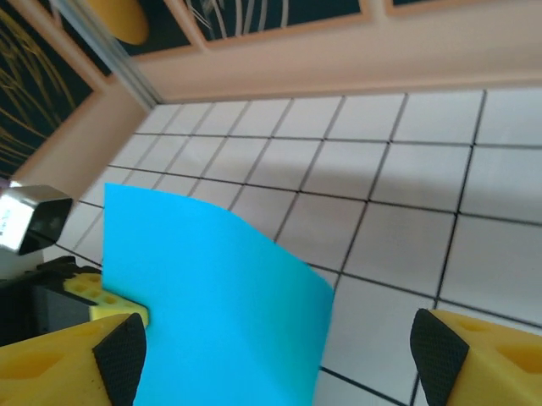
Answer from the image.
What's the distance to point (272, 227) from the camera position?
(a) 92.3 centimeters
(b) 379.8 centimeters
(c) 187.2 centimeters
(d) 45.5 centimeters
d
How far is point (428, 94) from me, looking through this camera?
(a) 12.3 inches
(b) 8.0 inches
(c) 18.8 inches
c
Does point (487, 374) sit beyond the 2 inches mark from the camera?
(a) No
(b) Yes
b
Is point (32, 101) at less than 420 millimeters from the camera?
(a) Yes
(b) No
b
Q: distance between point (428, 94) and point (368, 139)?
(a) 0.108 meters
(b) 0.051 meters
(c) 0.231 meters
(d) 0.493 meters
a
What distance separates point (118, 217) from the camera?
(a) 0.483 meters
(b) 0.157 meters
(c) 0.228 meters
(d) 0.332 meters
c
